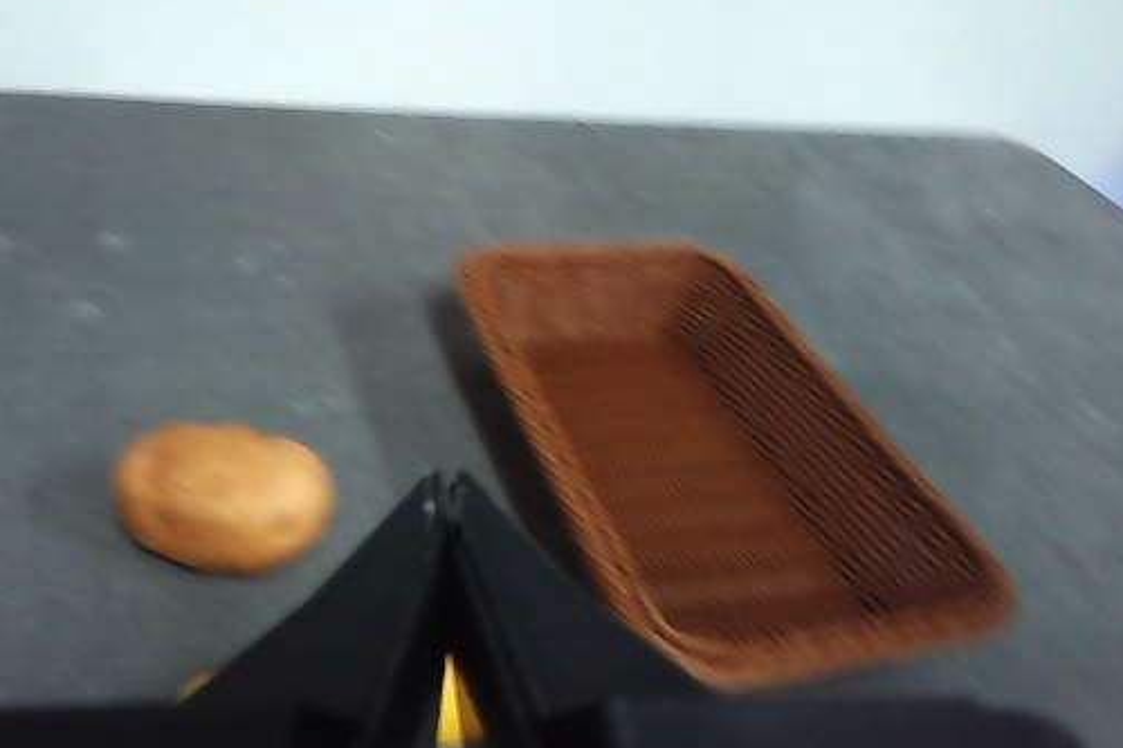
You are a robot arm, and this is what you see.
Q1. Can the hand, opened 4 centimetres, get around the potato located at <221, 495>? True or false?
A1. false

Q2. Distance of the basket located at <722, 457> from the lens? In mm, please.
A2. 581 millimetres

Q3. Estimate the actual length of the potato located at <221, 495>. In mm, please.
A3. 93 millimetres

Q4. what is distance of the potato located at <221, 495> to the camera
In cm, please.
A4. 42.0 centimetres

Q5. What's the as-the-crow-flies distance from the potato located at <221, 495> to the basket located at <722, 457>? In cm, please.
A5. 29.7 centimetres

